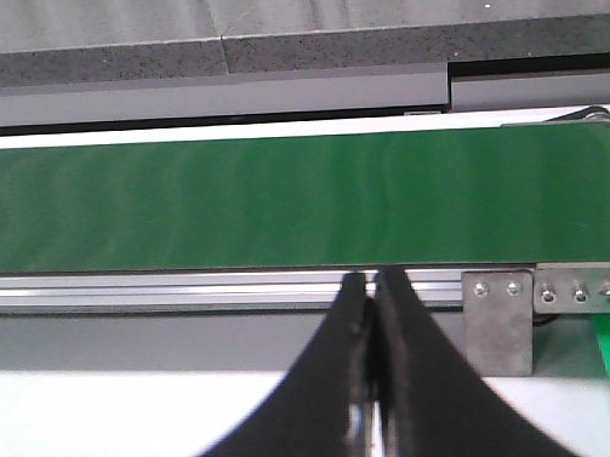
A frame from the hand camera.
Can you estimate how wide the metal bracket at (497, 296) actually is?
Options: 3.3 cm | 5.9 cm
3.3 cm
